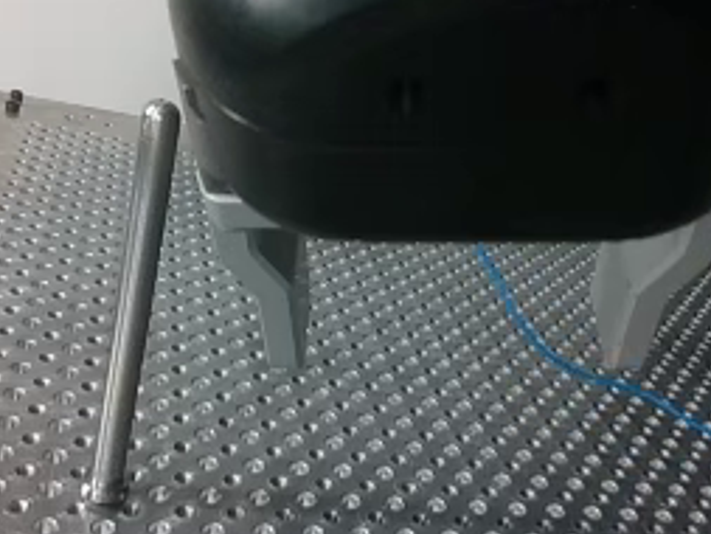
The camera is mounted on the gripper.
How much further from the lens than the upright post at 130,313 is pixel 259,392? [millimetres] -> 126 mm
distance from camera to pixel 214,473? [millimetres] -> 359 mm
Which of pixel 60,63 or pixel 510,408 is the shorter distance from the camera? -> pixel 510,408
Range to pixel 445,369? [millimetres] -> 484 mm
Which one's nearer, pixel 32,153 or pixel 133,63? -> pixel 32,153
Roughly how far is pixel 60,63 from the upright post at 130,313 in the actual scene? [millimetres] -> 954 mm
